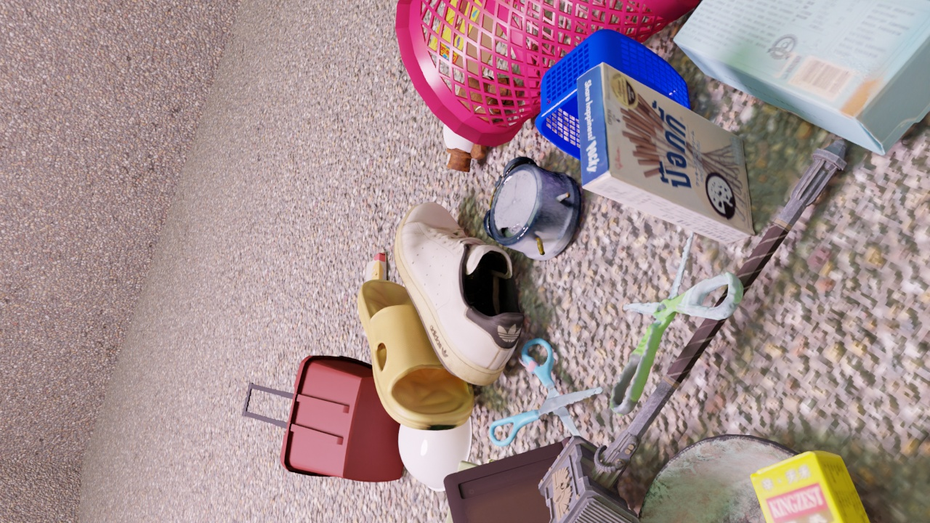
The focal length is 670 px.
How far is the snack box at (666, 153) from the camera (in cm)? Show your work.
Edges: (578, 116), (751, 212)
Real size across the view ≈ 13.4 cm
Size in the image = √((751 − 578)² + (212 − 116)²) = 198 px
Distance = focal length × real size / size in the image = 670 × 13.4 / 198 = 45.3 cm
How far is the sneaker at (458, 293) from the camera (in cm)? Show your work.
Edges: (417, 205), (497, 378)
Real size across the view ≈ 19.7 cm
Size in the image = √((497 − 417)² + (378 − 205)²) = 191 px
Distance = focal length × real size / size in the image = 670 × 19.7 / 191 = 69.1 cm
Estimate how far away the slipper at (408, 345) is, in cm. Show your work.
Edges: (365, 281), (460, 425)
Real size across the view ≈ 18.7 cm
Size in the image = √((460 − 365)² + (425 − 281)²) = 173 px
Distance = focal length × real size / size in the image = 670 × 18.7 / 173 = 72.4 cm
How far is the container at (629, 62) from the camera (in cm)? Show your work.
Edges: (535, 125), (669, 64)
Real size across the view ≈ 11.9 cm
Size in the image = √((669 − 535)² + (125 − 64)²) = 147 px
Distance = focal length × real size / size in the image = 670 × 11.9 / 147 = 54.2 cm
